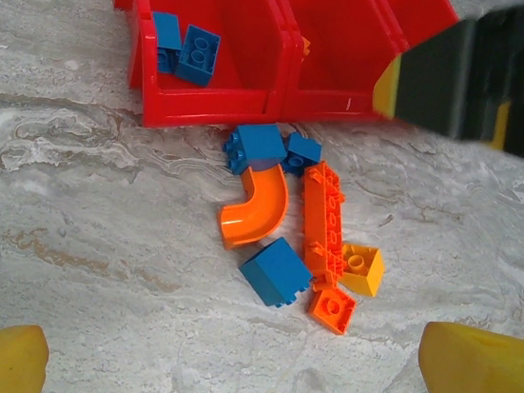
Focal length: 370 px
<question>If the blue cube near (195, 68) were picked up and set down at the blue brick near (275, 271), which way would it have moved across the image: left or right?</question>
<answer>right</answer>
<question>Assuming the blue cube near (195, 68) stays put, should the blue brick near (275, 271) be carried down or up in the picture to reach it?</question>
<answer>up</answer>
<question>Is the blue brick near (275, 271) narrow enough to fit in the gripper, which opens to 2 centimetres?</question>
<answer>No</answer>
